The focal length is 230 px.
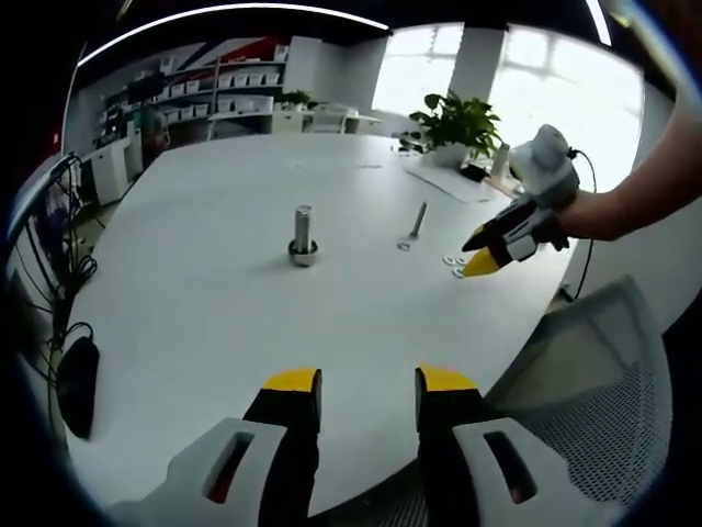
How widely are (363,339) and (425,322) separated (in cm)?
7.1

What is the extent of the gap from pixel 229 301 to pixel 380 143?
1.08 m

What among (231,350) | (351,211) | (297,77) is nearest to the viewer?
(231,350)

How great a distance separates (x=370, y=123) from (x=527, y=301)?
3378 millimetres

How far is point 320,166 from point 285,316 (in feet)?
1.59

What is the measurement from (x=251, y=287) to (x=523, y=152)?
32.1 cm

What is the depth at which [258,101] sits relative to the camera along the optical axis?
234.4 centimetres

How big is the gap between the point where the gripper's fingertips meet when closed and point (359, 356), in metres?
0.08

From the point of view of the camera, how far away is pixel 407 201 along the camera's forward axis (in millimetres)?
481

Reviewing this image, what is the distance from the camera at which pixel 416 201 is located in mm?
495

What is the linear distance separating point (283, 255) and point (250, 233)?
7.2 cm

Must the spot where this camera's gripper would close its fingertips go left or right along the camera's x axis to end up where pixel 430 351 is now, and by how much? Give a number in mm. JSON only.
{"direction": "right", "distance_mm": 66}

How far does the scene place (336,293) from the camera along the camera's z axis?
245 mm

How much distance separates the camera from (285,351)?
0.600 ft

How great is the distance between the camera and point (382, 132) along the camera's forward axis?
3538 millimetres

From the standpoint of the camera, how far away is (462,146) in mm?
845

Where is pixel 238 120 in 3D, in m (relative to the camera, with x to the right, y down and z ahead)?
(-2.587, -3.007, 3.538)

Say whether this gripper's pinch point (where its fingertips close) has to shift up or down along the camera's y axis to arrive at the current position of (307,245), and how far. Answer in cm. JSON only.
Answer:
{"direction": "up", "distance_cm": 7.5}

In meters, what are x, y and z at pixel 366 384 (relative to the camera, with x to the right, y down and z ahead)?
(0.002, 0.097, 0.174)

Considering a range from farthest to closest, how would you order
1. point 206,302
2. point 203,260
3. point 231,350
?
point 203,260, point 206,302, point 231,350

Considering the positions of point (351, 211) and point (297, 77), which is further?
point (297, 77)

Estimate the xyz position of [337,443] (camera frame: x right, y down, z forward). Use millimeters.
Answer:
(-20, 127, 132)

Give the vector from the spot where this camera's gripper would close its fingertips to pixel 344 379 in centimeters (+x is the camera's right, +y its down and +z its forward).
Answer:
(-1.4, 4.2, 5.1)

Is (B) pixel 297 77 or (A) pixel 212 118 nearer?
(A) pixel 212 118

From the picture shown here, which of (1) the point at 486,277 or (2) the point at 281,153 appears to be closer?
(1) the point at 486,277

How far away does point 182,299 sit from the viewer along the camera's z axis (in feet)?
0.63

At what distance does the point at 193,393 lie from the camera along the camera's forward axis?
12.8 cm
